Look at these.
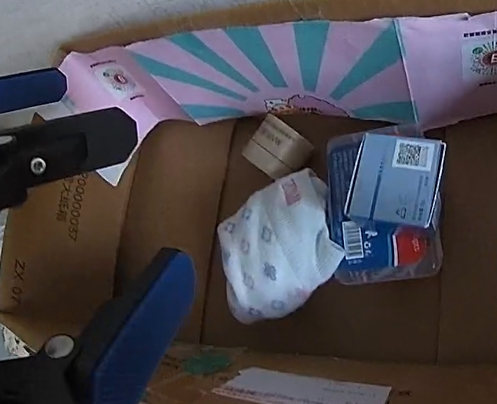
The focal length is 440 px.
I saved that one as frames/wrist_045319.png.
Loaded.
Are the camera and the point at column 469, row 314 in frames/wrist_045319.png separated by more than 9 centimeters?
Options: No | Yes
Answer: Yes
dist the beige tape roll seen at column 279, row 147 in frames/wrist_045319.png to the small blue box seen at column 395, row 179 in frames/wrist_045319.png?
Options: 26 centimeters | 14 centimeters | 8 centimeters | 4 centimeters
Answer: 8 centimeters
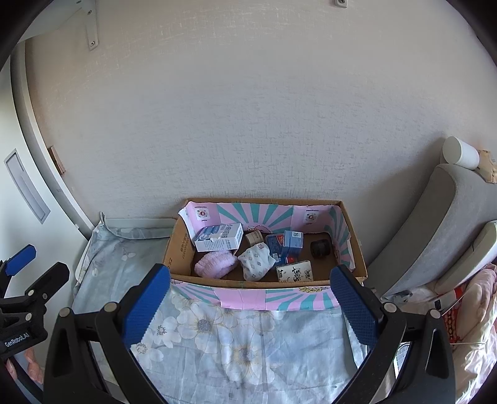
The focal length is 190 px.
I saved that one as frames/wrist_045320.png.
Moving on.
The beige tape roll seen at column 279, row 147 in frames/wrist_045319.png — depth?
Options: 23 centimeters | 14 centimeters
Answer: 23 centimeters
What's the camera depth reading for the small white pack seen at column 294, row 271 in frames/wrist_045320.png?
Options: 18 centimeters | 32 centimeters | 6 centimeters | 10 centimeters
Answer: 32 centimeters
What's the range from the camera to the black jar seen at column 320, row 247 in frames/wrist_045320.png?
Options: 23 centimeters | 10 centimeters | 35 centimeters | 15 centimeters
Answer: 35 centimeters
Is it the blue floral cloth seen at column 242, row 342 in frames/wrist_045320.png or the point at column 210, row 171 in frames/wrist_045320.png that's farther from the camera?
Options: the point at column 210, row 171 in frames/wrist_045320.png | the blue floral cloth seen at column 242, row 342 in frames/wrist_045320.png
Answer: the point at column 210, row 171 in frames/wrist_045320.png
